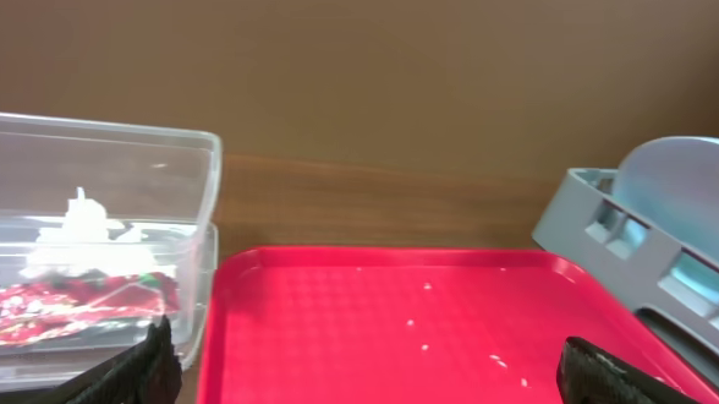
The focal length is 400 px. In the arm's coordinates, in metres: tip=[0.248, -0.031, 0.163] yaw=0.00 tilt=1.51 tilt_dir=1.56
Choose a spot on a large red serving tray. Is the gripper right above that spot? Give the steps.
Large red serving tray: pixel (372, 342)
Going straight down, the gripper lands: below the picture
Offset right in the picture ≈ 0.036 m
Offset up in the picture ≈ 0.165 m
Picture right, in the arm's axes = (cos(yaw), sin(yaw)) = (cos(0.00), sin(0.00)) = (1.000, 0.000)
Picture up, in the arm's axes = (-sin(yaw), cos(yaw)) = (0.000, 1.000)
Move = offset right × picture right + offset up × picture up = 0.036 × (1.000, 0.000) + 0.165 × (0.000, 1.000) = (0.036, 0.165) m
Goal = tip + move = (0.248, -0.031) + (0.036, 0.165) = (0.284, 0.134) m
Length of the move = √(0.036² + 0.165²) = 0.169 m
Lined up (within 0.02 m)? 0.169 ≥ 0.02, so no
